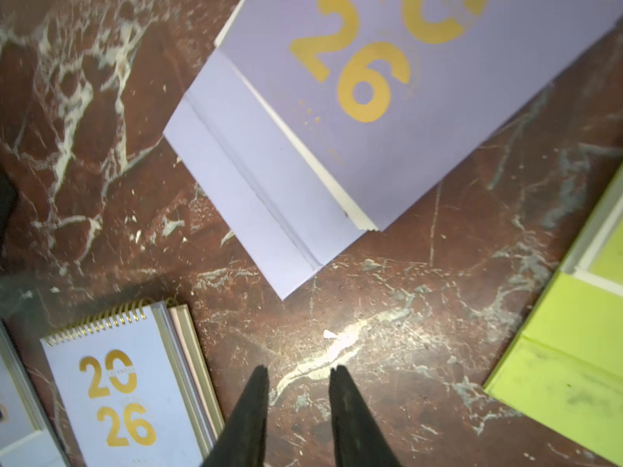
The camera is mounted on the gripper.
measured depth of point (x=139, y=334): 20.0 centimeters.
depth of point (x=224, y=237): 19.9 centimeters.
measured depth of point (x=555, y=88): 13.2 centimeters.
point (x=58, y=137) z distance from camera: 23.7 centimeters.
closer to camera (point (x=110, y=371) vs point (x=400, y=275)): Point (x=400, y=275).
